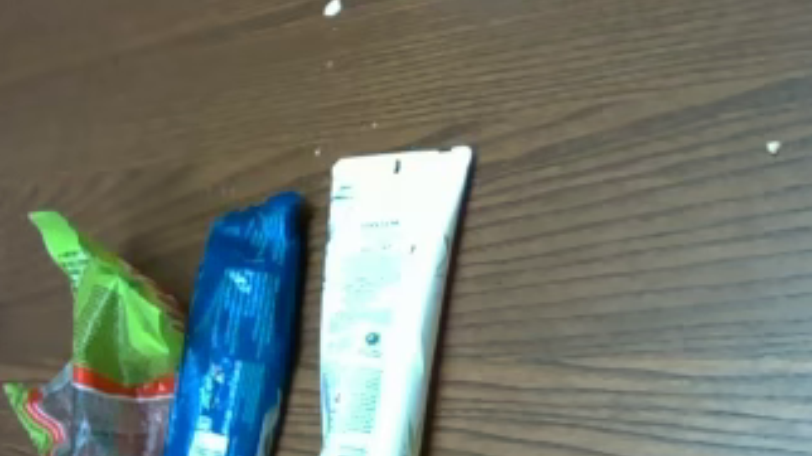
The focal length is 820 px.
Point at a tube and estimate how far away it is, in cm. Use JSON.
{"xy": [397, 190], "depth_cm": 39.9}
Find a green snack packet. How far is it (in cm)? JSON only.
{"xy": [94, 414], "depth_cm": 39.7}
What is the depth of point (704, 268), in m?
0.341
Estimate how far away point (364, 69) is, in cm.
44.8
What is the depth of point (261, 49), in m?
0.487
